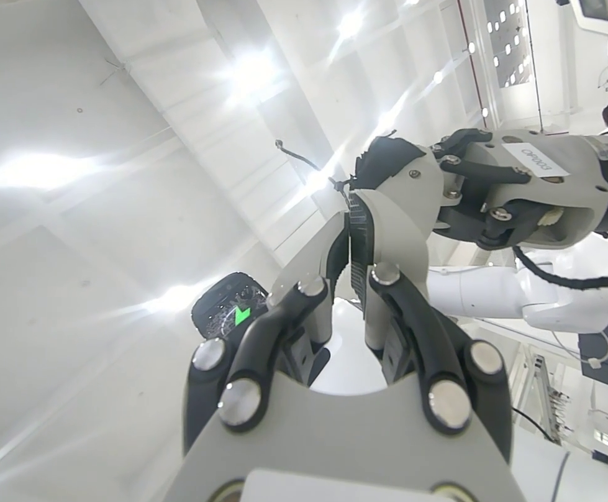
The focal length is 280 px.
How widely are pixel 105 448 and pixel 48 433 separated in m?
0.522

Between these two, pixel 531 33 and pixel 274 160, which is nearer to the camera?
pixel 274 160

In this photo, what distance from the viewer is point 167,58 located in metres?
2.241

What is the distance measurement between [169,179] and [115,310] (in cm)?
118.9

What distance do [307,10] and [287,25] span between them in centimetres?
40.9

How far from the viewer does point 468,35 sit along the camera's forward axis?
4391mm

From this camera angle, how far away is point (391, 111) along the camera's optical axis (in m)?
3.760

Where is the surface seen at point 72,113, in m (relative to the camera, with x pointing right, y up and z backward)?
(-1.729, 1.077, -2.287)

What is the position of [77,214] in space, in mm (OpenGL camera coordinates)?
(-1690, 318, -2423)

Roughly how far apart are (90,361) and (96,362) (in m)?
0.044

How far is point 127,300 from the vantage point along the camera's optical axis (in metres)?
2.779

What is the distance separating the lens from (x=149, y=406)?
3168 mm

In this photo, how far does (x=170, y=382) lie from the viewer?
3.213 m

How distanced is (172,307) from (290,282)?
312.8 cm

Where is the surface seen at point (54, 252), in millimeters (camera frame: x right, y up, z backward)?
(-1849, 34, -2482)

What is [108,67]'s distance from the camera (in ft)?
7.601

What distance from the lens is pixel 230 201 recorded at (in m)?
2.923

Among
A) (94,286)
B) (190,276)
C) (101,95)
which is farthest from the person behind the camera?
(190,276)

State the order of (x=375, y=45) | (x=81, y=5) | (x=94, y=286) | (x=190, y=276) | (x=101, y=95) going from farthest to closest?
(x=375, y=45) > (x=190, y=276) > (x=94, y=286) > (x=101, y=95) > (x=81, y=5)

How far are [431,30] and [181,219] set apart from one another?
4.938m

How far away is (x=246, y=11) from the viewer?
2576mm

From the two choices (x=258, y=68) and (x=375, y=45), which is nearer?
(x=258, y=68)

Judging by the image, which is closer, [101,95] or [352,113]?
[101,95]
